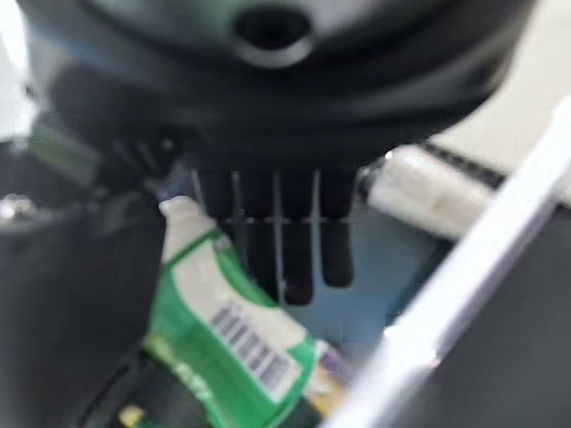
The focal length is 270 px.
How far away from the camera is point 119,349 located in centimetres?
5.6

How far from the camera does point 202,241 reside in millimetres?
76

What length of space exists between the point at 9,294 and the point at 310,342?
0.208 ft

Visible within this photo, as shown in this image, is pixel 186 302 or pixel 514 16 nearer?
pixel 514 16

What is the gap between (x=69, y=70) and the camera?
42mm

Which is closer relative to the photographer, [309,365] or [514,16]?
[514,16]

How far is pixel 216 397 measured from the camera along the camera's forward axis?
6.1 centimetres

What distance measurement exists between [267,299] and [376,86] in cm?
5.7

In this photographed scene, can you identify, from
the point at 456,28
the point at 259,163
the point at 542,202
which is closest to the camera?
the point at 456,28

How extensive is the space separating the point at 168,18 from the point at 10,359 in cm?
5.8

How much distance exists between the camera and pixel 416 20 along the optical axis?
40 mm

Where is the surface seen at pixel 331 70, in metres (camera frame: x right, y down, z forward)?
(0.008, -0.026, 0.046)

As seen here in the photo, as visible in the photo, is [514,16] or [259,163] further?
[259,163]

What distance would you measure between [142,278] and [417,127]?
0.068 m

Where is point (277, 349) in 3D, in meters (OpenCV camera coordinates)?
(-0.002, 0.032, 0.069)

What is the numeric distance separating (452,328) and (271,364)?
15.8cm

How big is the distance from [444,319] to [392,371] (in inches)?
2.09

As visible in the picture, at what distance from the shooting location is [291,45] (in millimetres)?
43

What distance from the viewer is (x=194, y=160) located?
0.064m

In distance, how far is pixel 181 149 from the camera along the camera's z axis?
0.189 ft

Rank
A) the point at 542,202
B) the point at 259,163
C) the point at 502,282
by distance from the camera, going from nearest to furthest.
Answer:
1. the point at 259,163
2. the point at 542,202
3. the point at 502,282

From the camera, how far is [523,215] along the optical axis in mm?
165

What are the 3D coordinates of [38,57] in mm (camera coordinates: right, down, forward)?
(-38, -25, 40)
